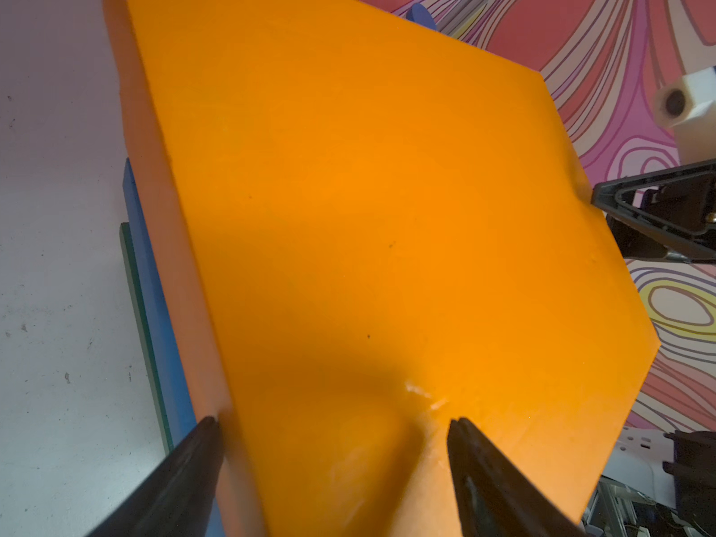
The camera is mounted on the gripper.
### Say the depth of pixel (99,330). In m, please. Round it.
about 0.32 meters

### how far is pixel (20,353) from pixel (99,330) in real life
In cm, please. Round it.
about 7 centimeters

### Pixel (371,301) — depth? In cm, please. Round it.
about 10 centimeters

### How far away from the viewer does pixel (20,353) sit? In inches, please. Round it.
about 11 inches

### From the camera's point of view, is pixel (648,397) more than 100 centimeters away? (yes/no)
no

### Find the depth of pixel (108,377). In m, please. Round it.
about 0.32 meters

